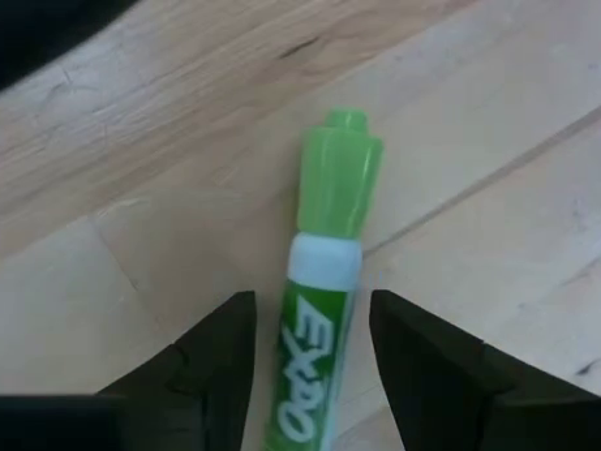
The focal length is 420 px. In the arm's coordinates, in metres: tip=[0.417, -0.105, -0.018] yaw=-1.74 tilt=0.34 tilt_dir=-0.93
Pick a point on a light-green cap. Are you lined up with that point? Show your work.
Light-green cap: pixel (334, 196)
Where the gripper would land: (316, 312)
Gap right in the image: about -0.002 m
Gap up in the image: about 0.029 m
Image right, in the arm's axes = (cos(yaw), sin(yaw)) = (cos(-1.74), sin(-1.74)) = (-0.168, -0.986)
Image up, in the arm's axes = (-sin(yaw), cos(yaw)) = (0.986, -0.168)
Move = gap right * image right + gap up * image up = -0.002 * (-0.168, -0.986) + 0.029 * (0.986, -0.168) = (0.029, -0.003) m
Goal = tip + move = (0.417, -0.105) + (0.029, -0.003) = (0.446, -0.108) m
Length of the move = sqrt(0.029^2 + (-0.003)^2) = 0.029 m
Lined up (within 0.02 m)? 0.029 >= 0.02, so no
